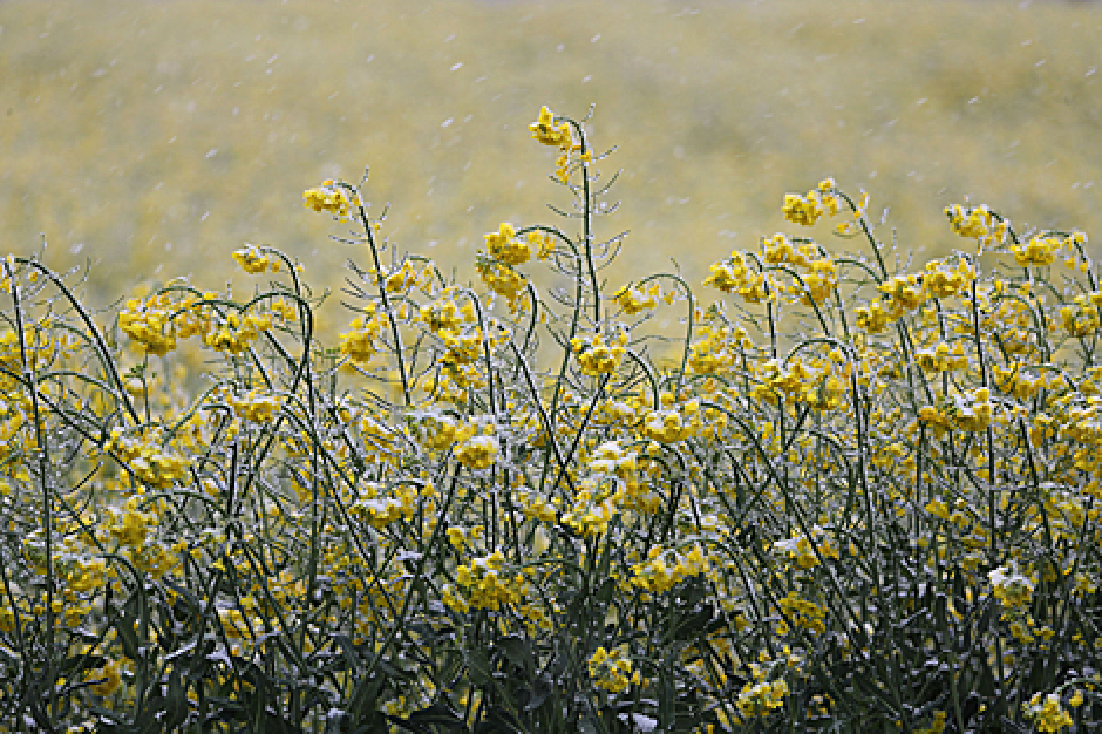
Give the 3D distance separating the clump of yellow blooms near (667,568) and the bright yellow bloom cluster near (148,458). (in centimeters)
About 48cm

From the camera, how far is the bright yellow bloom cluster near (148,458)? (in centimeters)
About 114cm

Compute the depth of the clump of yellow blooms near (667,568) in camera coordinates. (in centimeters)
About 122cm

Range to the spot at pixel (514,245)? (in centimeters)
About 135cm

